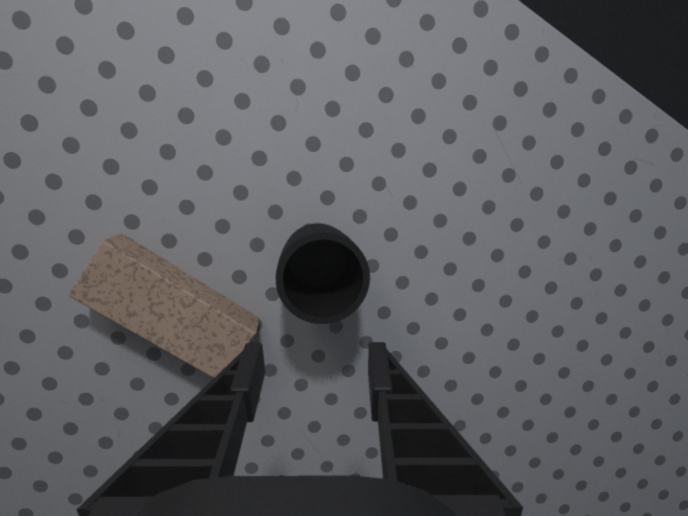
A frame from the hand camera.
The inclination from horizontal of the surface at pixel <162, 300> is 0 degrees.
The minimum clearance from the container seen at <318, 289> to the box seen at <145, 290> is 2.8 centimetres.
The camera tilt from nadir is 14 degrees.
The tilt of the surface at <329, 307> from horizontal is 89 degrees.
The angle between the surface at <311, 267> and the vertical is 90 degrees.
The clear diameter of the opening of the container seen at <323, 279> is 3.8 centimetres.
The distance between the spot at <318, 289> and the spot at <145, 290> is 9.2 centimetres.
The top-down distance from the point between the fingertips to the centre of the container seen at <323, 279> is 1.4 centimetres.
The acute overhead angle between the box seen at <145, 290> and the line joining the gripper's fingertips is 36 degrees.
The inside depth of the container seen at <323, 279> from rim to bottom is 4.8 centimetres.
